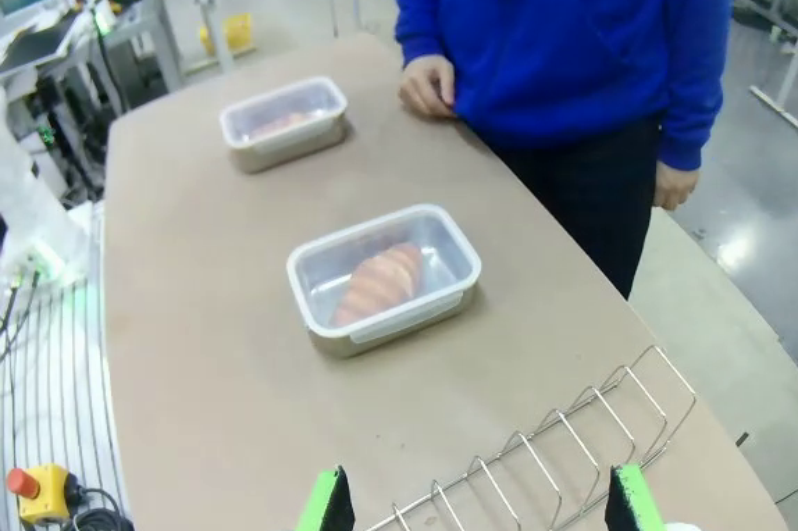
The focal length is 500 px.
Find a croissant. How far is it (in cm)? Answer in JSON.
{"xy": [384, 281], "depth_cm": 53.0}
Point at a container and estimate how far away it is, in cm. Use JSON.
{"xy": [323, 264], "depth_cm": 55.8}
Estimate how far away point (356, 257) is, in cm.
57.8
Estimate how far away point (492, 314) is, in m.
0.554
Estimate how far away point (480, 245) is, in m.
0.612
